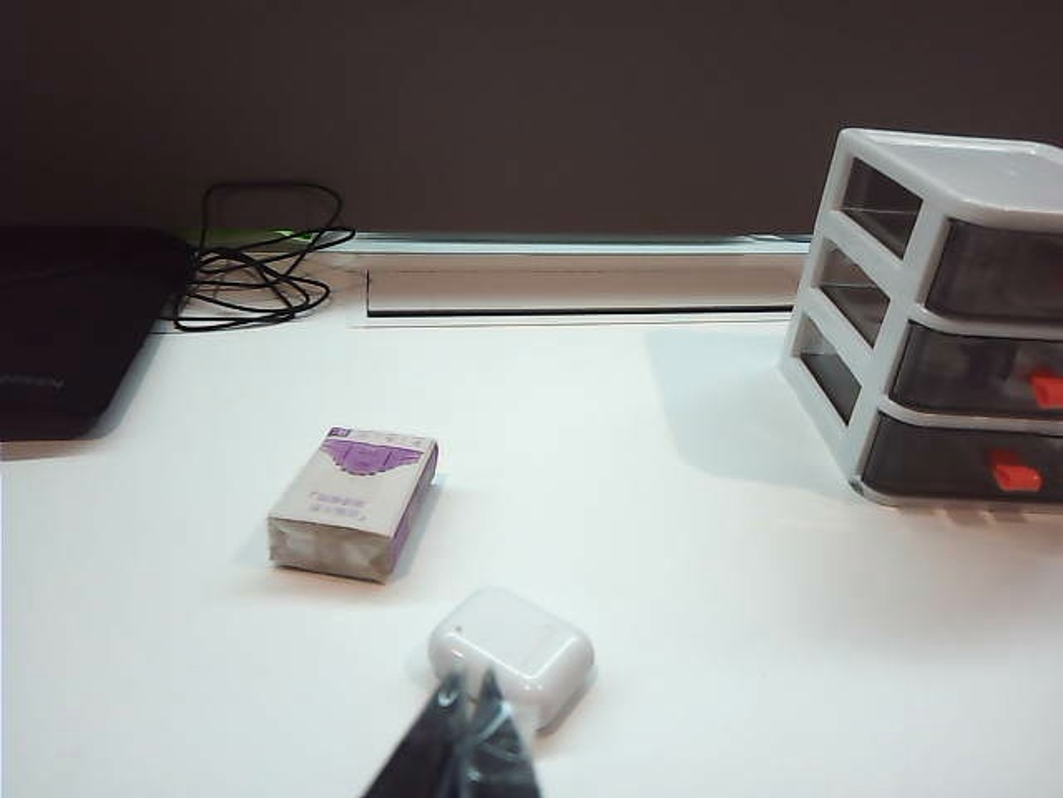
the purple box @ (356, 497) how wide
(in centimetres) 5.8
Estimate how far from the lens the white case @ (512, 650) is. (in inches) 10.7
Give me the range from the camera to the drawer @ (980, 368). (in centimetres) 36.4
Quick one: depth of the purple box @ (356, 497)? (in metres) 0.330
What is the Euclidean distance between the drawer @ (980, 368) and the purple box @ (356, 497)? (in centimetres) 29.9
